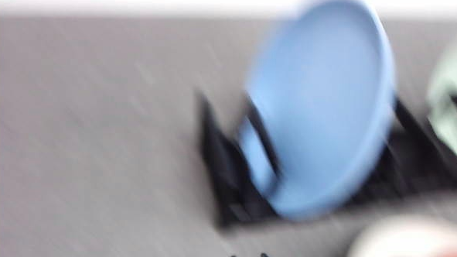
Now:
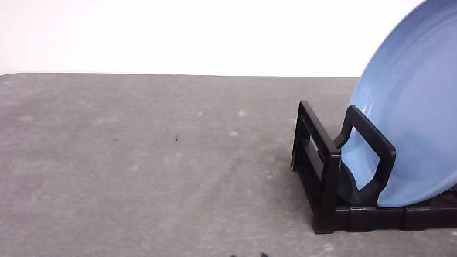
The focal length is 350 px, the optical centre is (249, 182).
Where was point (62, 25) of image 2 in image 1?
out of view
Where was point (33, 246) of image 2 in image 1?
out of view
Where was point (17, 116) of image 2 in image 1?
out of view
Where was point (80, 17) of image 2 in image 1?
out of view
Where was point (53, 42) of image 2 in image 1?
out of view
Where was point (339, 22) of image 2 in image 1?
out of view
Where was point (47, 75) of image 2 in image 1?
out of view
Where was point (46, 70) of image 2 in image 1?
out of view
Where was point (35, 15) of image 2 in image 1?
out of view
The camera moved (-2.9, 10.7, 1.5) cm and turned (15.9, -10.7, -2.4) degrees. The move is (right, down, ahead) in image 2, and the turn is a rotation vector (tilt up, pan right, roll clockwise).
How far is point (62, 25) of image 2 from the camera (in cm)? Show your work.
In image 1: out of view, so can't triangulate
Depth ≈ 63.5 cm
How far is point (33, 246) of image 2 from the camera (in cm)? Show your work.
In image 1: out of view, so can't triangulate
Depth ≈ 28.7 cm
